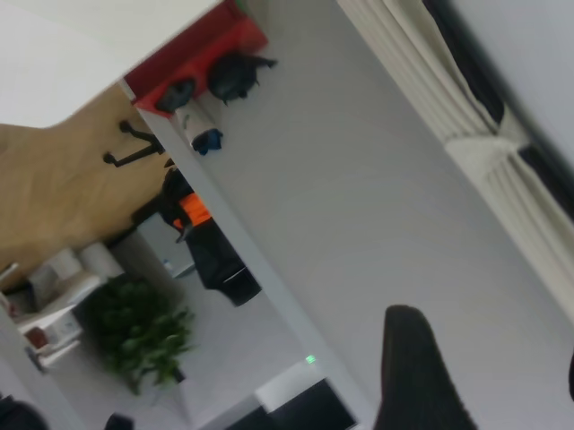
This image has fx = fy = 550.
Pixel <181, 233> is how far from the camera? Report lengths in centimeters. 297.2 centimeters
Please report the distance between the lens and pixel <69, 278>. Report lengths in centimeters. 394.3 centimeters
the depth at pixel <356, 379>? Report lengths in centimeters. 141.5 centimeters
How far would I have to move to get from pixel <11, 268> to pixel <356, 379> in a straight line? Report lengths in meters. 2.969 meters
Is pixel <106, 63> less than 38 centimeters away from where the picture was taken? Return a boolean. false
